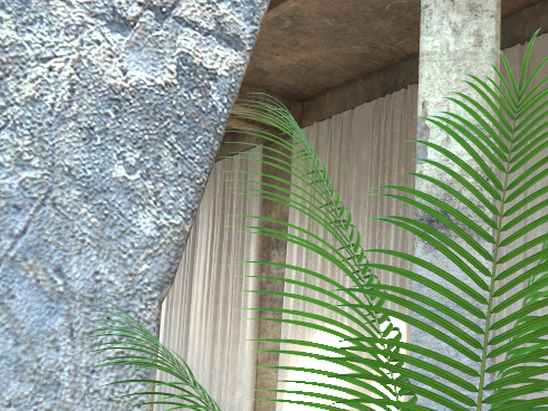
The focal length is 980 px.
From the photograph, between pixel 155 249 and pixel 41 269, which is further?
pixel 155 249

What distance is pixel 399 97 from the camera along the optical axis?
18.2 metres

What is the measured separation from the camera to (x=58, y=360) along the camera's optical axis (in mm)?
1253

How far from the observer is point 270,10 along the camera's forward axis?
15.9 metres

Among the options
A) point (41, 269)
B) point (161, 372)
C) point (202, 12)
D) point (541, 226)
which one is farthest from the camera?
point (161, 372)

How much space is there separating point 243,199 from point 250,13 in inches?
794

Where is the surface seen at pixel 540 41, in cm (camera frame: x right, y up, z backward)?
(424, 259, -1575)

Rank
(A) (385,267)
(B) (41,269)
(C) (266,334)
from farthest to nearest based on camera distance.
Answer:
(C) (266,334)
(B) (41,269)
(A) (385,267)

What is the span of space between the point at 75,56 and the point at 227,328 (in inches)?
793

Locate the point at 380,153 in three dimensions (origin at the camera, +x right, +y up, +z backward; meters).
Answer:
(1.97, 0.95, -18.31)

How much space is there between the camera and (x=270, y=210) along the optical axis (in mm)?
21094

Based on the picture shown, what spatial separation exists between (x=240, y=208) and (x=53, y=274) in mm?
20454

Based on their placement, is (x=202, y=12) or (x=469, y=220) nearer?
(x=469, y=220)

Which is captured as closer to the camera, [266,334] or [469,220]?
[469,220]

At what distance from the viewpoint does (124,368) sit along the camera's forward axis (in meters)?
1.31

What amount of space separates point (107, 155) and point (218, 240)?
20.9 m

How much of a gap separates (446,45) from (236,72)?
272cm

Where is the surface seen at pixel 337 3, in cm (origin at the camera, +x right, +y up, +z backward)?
(107, 336, -1668)

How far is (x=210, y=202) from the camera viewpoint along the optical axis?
74.9 feet

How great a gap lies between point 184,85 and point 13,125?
0.28 meters

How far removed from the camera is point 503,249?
608 inches

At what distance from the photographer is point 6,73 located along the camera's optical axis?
4.22 feet

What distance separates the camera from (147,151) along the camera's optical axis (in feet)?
4.58
